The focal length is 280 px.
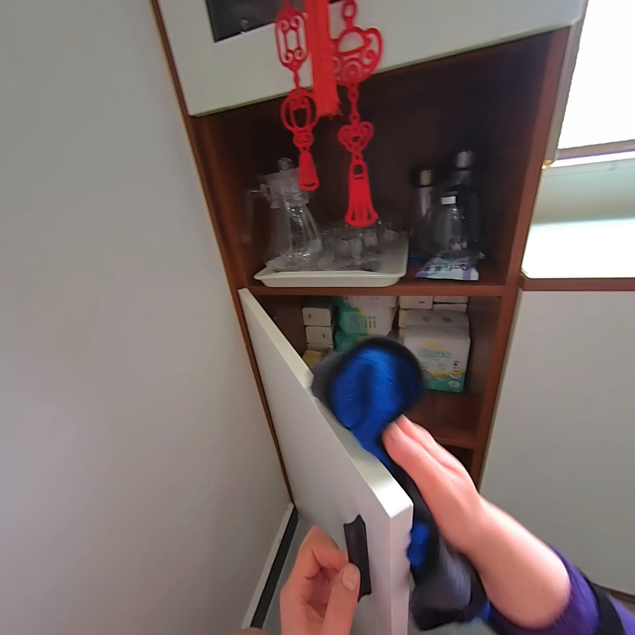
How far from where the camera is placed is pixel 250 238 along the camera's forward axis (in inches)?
22.35

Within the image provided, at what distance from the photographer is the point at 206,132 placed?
0.467 metres

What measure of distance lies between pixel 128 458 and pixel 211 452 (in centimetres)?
17.5

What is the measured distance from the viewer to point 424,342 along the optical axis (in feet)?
2.359

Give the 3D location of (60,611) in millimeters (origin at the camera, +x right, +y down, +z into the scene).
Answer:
(-319, 364, 348)

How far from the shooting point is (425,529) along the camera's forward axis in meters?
0.184

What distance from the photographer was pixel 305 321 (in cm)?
90.6

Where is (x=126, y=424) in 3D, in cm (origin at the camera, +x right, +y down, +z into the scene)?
(-28.3, 15.8, 41.6)

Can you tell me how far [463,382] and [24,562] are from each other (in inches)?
31.96

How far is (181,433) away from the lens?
0.515 m

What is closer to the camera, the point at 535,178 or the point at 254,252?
the point at 535,178

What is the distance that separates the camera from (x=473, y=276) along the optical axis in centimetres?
45.9

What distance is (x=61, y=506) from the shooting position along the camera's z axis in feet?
1.108

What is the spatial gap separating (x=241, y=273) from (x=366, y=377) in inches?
17.55

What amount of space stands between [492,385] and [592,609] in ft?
1.234

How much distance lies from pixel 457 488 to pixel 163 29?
64.9 cm

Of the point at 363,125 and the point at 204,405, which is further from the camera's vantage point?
the point at 204,405

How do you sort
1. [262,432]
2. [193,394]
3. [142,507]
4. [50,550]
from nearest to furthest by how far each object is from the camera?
[50,550] → [142,507] → [193,394] → [262,432]

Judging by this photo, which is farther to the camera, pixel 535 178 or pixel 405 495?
pixel 535 178

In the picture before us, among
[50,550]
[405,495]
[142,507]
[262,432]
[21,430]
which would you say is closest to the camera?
[405,495]

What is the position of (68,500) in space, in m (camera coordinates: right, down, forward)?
(-0.306, 0.226, 0.346)

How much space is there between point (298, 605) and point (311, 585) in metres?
0.017

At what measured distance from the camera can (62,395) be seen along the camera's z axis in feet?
1.033
